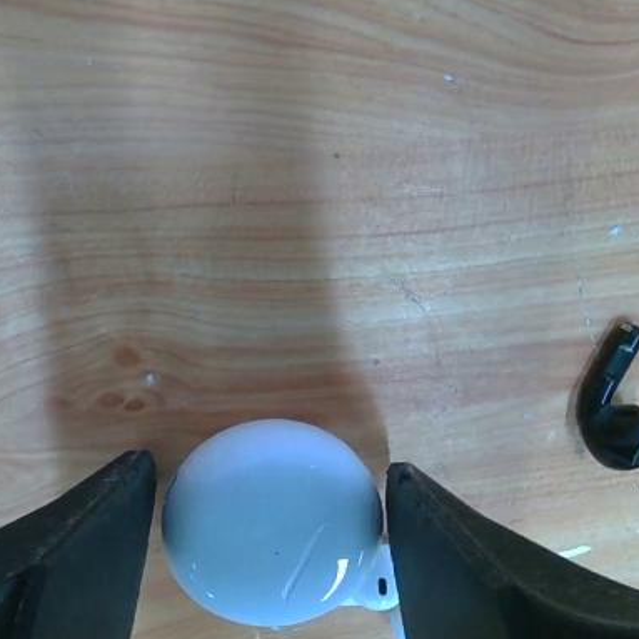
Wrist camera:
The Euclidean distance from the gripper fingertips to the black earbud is 3.2 inches.
